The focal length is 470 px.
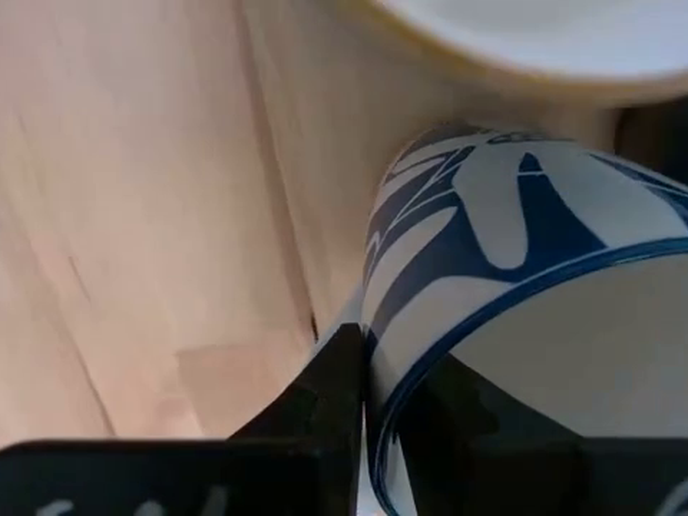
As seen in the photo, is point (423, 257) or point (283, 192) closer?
point (423, 257)

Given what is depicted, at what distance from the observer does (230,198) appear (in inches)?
8.63

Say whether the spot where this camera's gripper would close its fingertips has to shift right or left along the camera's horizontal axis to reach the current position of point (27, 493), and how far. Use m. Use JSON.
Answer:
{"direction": "left", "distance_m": 0.033}

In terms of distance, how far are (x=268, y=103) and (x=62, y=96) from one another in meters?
0.086

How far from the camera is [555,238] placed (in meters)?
0.080

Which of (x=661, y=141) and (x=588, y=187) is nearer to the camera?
(x=588, y=187)

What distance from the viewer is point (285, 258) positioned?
0.772 ft

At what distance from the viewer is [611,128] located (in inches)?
9.01

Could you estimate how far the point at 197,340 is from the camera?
0.247m

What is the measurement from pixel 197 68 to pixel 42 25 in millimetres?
60

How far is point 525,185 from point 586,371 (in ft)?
0.186

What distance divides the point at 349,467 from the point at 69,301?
218 millimetres

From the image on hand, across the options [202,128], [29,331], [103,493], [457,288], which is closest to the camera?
[103,493]

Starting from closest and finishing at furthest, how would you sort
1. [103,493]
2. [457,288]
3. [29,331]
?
[103,493] → [457,288] → [29,331]

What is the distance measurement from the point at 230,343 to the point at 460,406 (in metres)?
0.201

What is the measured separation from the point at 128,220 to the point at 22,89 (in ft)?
0.219

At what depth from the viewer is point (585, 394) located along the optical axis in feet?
0.408

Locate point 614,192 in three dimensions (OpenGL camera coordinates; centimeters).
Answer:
(5.2, 1.3, -9.0)

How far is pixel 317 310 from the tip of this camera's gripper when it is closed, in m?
0.143

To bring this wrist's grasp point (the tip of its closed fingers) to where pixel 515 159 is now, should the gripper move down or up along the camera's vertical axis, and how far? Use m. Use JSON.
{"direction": "up", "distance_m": 0.044}

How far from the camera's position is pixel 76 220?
0.697 feet

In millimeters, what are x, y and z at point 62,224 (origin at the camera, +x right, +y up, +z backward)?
(-131, 16, -212)

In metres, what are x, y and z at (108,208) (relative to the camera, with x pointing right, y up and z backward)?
(-0.110, 0.023, -0.212)

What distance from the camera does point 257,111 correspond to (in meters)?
0.205

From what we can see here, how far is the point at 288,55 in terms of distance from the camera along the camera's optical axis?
0.197 m

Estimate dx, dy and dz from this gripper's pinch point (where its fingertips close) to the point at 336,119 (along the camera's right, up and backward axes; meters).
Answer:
(-0.012, 0.082, -0.100)

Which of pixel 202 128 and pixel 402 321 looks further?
pixel 202 128
